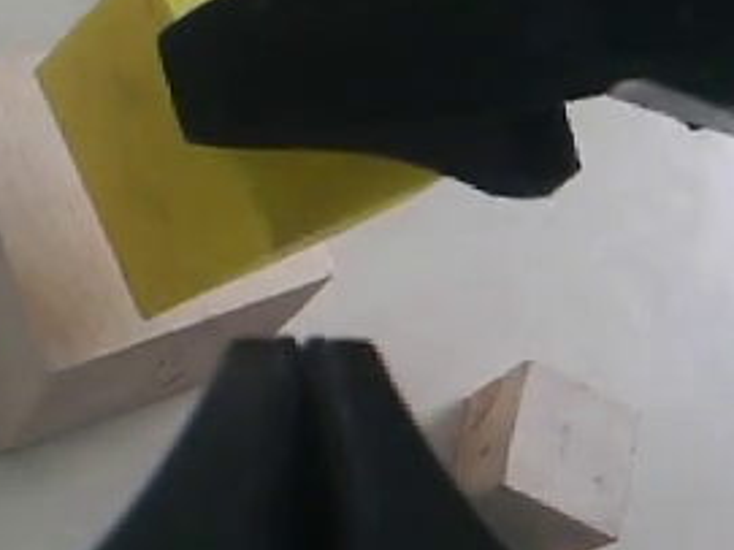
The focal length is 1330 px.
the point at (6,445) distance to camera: 366 millimeters
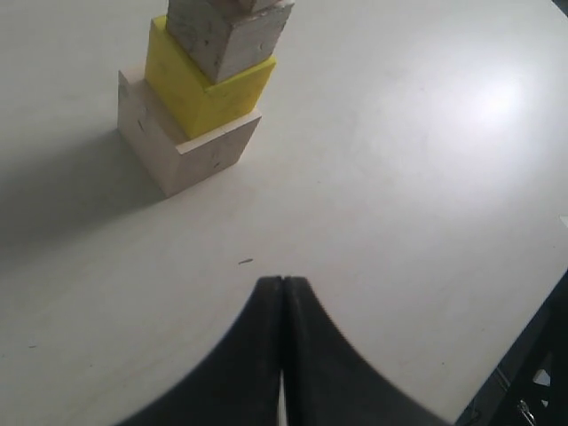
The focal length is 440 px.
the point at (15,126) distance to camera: 361 millimeters
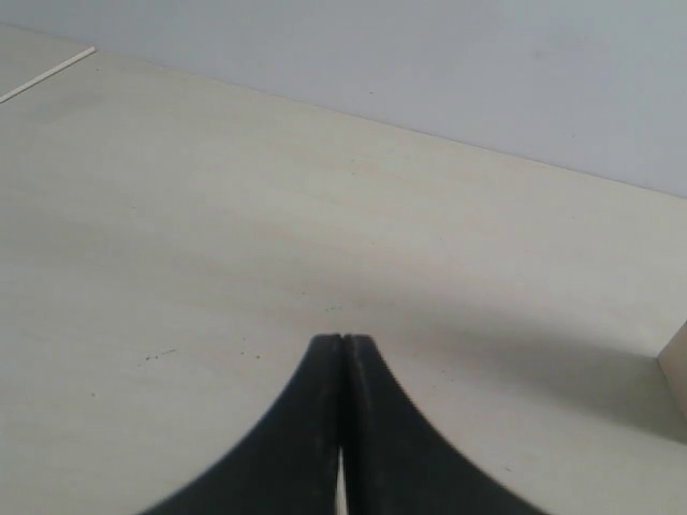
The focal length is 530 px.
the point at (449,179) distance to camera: 587 millimeters
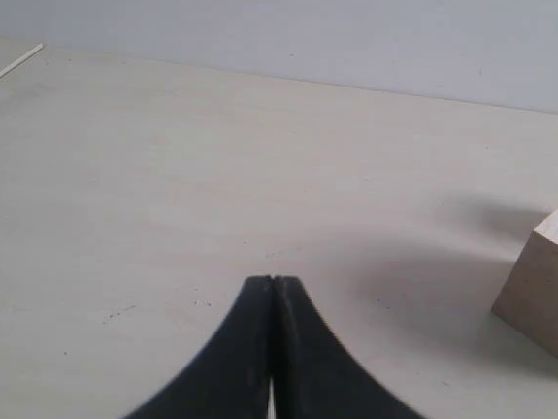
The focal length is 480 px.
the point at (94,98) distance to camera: 559 millimeters
